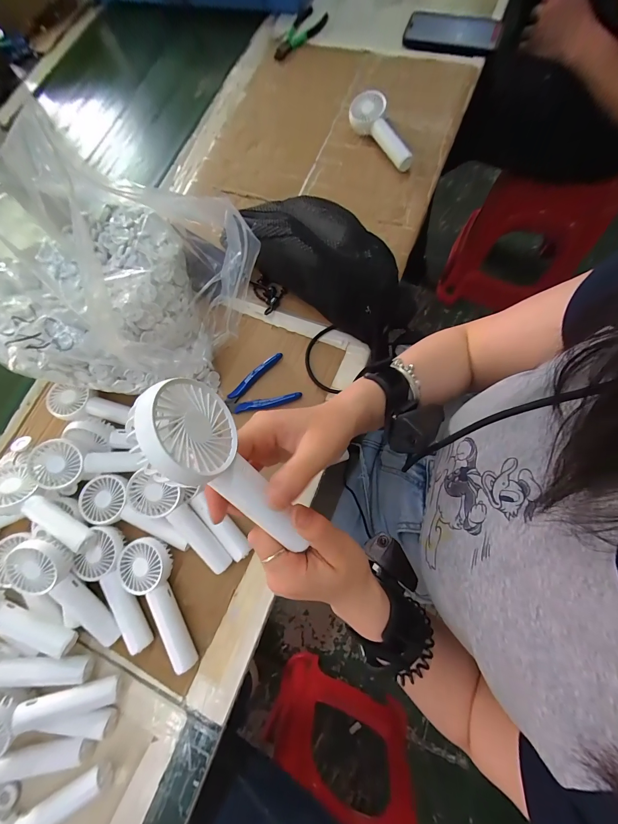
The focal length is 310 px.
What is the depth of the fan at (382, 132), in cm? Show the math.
Endpoints: (362, 91), (401, 172)
Real size ≈ 14.3 cm
Size in pixels = √((401 − 362)² + (172 − 91)²) = 90 px
Distance = focal length × real size ÷ size in pixels = 310 × 14.3 ÷ 90 = 49.3 cm
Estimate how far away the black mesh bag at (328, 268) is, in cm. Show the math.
Endpoints: (252, 207), (406, 328)
Real size ≈ 26.3 cm
Size in pixels = √((406 − 252)² + (328 − 207)²) = 196 px
Distance = focal length × real size ÷ size in pixels = 310 × 26.3 ÷ 196 = 41.6 cm
